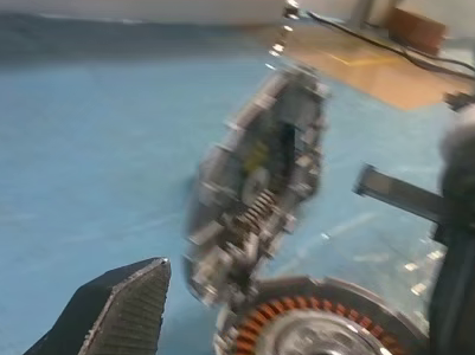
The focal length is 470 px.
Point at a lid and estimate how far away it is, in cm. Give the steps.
Location: (255, 179)
Endpoints: (189, 286), (318, 82)
Size in pixels = √((318 - 189)² + (286 - 82)²) = 241 px
True size ≈ 8.5 cm
Distance = focal length × true size / size in pixels = 470 × 8.5 / 241 = 16.6 cm
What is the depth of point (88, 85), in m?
0.434
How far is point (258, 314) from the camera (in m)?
0.192
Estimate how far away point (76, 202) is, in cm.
27.7
